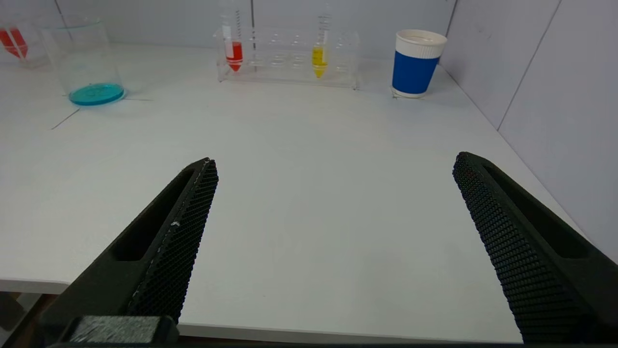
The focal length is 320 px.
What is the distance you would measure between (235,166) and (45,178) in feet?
0.624

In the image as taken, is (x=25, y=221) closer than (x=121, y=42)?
Yes

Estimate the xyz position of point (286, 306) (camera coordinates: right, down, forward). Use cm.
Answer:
(-1.8, 9.0, 22.1)

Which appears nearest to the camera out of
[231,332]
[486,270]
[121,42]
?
[231,332]

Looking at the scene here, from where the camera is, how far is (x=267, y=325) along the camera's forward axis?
20.9cm

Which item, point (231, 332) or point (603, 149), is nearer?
point (231, 332)

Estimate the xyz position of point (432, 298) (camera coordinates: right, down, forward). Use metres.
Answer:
(0.090, 0.089, 0.231)

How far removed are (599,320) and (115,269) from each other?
10.1 centimetres

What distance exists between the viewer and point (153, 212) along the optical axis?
8.8 cm

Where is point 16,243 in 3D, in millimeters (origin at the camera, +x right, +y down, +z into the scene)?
(-237, 53, 251)

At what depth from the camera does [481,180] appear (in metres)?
0.108

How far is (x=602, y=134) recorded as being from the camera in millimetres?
281

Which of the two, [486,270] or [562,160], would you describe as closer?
[486,270]

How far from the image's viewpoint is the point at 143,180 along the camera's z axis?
0.321m

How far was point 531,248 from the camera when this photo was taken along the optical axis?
0.082 m

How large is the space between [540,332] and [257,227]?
0.226m

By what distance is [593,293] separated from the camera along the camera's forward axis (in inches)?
2.66

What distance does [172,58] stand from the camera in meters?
0.611

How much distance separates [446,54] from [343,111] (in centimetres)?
32.7

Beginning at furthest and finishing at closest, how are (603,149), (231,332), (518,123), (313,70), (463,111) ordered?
(313,70), (463,111), (518,123), (603,149), (231,332)

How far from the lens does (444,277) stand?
24.6 centimetres

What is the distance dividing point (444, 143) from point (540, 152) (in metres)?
0.103

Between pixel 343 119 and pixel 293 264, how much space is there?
0.830ft
